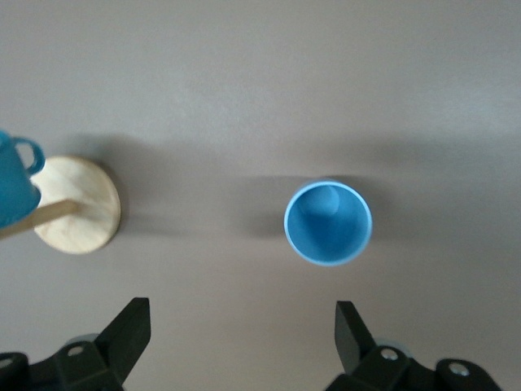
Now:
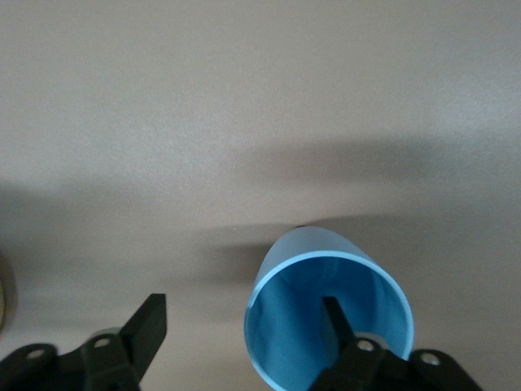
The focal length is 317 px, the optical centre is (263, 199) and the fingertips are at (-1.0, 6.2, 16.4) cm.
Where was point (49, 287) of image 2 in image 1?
[150, 207]
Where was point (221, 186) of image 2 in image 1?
[267, 150]
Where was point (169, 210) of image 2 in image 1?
[233, 162]
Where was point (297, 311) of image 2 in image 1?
[311, 228]
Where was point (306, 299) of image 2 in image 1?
[317, 224]
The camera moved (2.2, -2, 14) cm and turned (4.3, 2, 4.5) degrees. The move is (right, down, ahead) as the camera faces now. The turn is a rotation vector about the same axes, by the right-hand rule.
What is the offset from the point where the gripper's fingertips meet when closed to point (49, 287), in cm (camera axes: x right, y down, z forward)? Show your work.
In image 1: (150, 207)
Lens distortion: small
With the camera's turn undone = (150, 207) rotated by (-4.3, -2, -4.5) degrees = (139, 241)
Shift in x = 139 − 49 = 90 px
Pixels from centre = 139 − 263 = -124 px
Depth = (focal length × move right − pixels from centre × move ahead) / shift = (317 × 2.2 − (-124) × 14) / 90 = (697.4 − (-1736)) / 90 = 2433.4 / 90 = 27.0 cm
Right of the camera ≈ -18.4 cm
Down from the camera ≈ 7.6 cm
Offset = (right, down, depth) − fingertips = (-18.4, 7.6, 27.0) − (-1.0, 6.2, 16.4) = (-17.4, 1.4, 10.6) cm
Between the fingers? no
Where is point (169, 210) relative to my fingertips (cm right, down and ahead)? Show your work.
In image 1: (233, 162)
Lens distortion: small
With the camera's turn undone = (233, 162) rotated by (-4.3, -2, -4.5) degrees = (220, 189)
Shift in x = 220 − 169 = 51 px
Pixels from centre = 220 − 263 = -43 px
Depth = (focal length × move right − pixels from centre × move ahead) / shift = (317 × 2.2 − (-43) × 14) / 51 = (697.4 − (-602)) / 51 = 1299.4 / 51 = 25.5 cm
Right of the camera = (x − centre x) × depth / focal length = (169 − 263) × 25.5 / 317 = -7.6 cm
Down from the camera = (y − centre y) × depth / focal length = (210 − 199) × 25.5 / 317 = 0.9 cm
Offset = (right, down, depth) − fingertips = (-7.6, 0.9, 25.5) − (-1.0, 6.2, 16.4) = (-6.6, -5.3, 9.1) cm
Between the fingers? no
